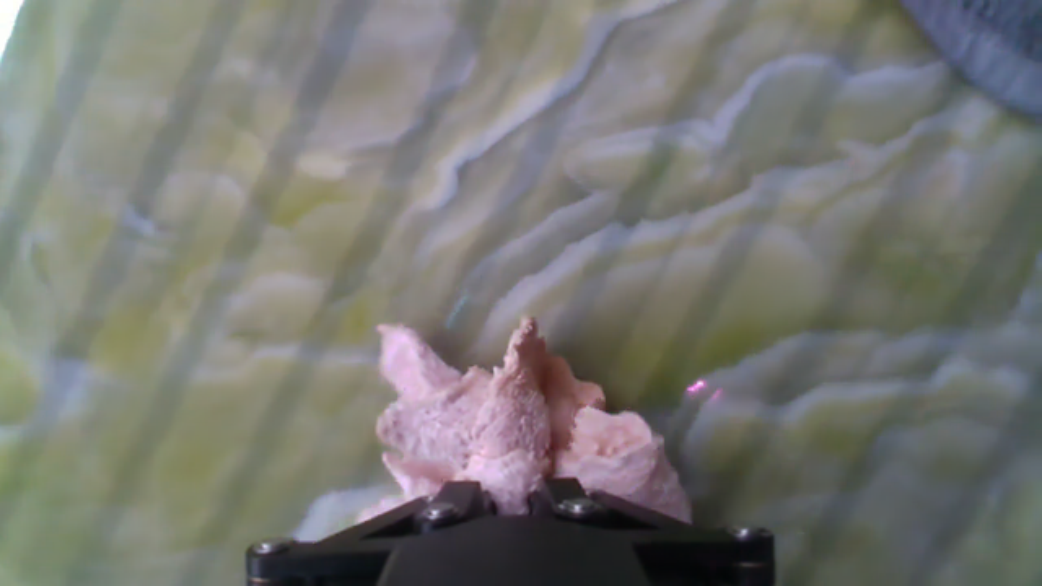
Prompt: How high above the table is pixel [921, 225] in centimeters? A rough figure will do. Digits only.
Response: 0

